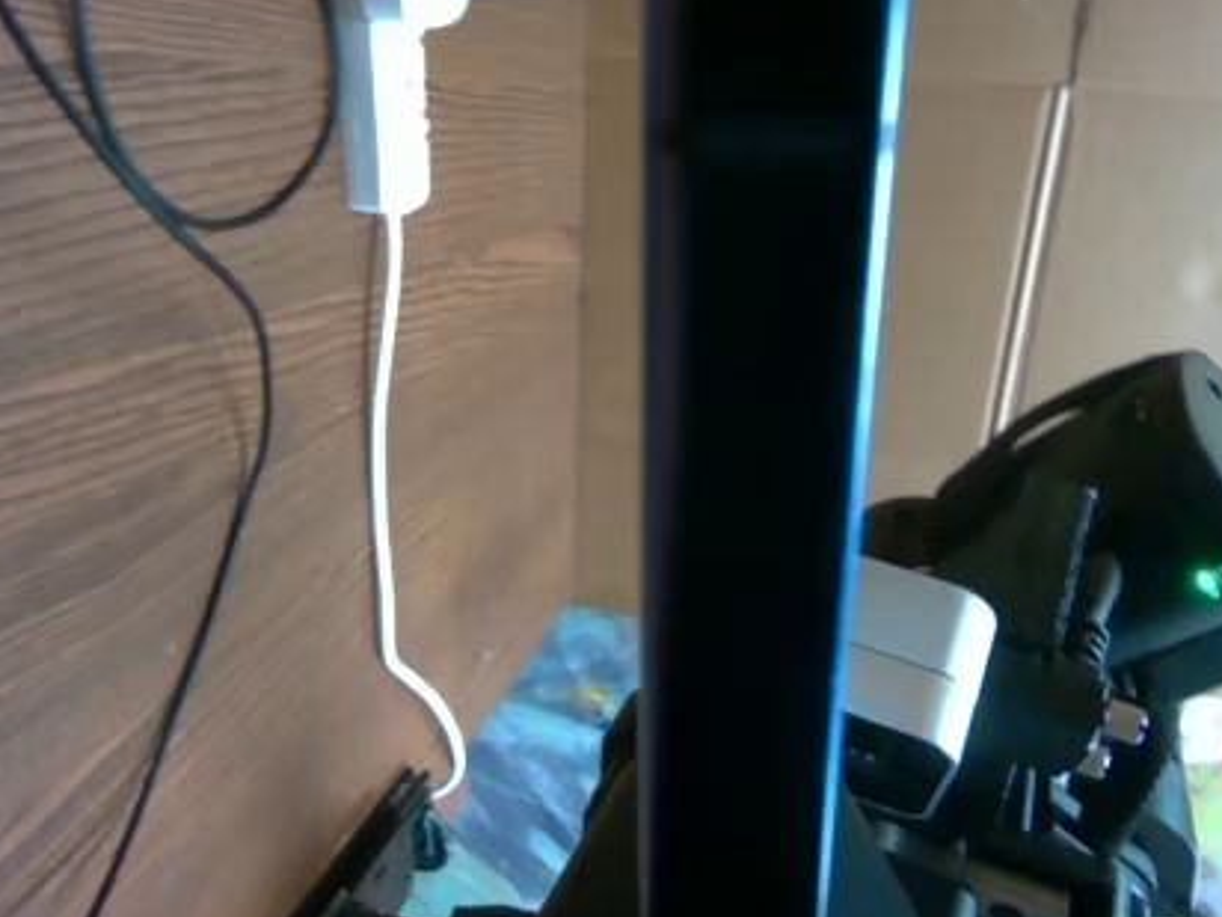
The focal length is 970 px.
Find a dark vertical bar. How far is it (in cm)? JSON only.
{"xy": [775, 4], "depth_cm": 4.3}
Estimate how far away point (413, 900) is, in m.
0.707
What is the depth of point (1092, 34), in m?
0.832
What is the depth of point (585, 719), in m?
1.173
